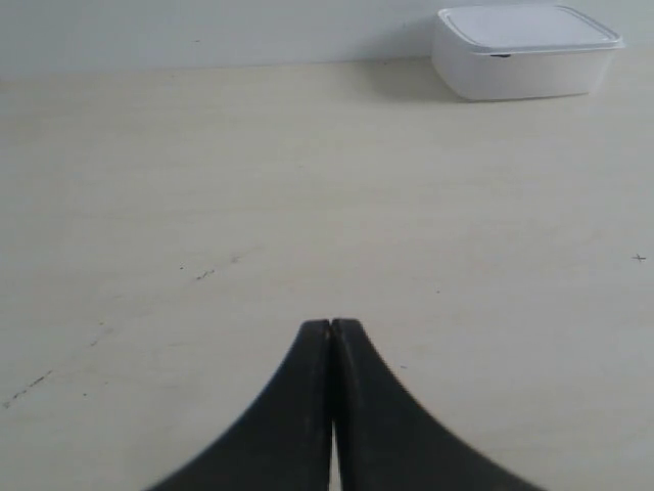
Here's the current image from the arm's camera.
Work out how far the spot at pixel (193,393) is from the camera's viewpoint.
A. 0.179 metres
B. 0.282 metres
B
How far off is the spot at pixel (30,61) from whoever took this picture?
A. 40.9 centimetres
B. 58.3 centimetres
B
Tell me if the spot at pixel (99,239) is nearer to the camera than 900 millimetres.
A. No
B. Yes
B
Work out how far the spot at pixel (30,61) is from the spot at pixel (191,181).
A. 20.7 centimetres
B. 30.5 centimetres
B
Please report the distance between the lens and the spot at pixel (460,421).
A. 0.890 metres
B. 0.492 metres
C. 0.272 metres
C
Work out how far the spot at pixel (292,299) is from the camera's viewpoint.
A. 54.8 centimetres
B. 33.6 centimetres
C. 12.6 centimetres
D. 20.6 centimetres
B
